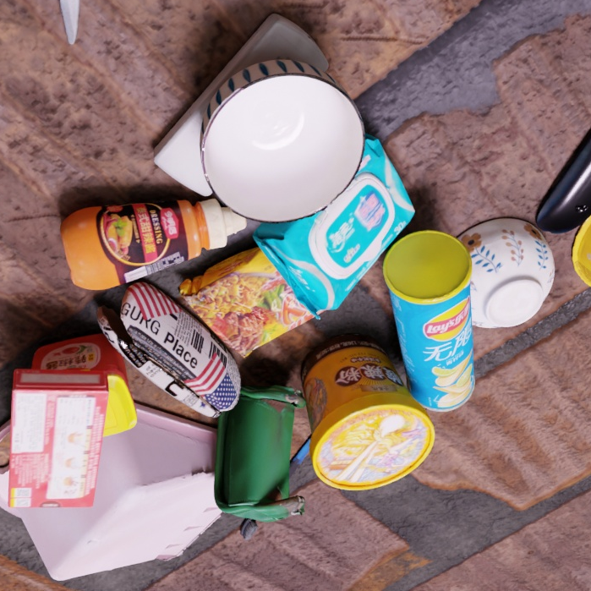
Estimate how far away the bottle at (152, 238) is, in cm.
63.2
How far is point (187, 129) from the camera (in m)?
0.583
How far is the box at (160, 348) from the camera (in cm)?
71.0
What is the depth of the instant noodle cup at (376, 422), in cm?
76.4
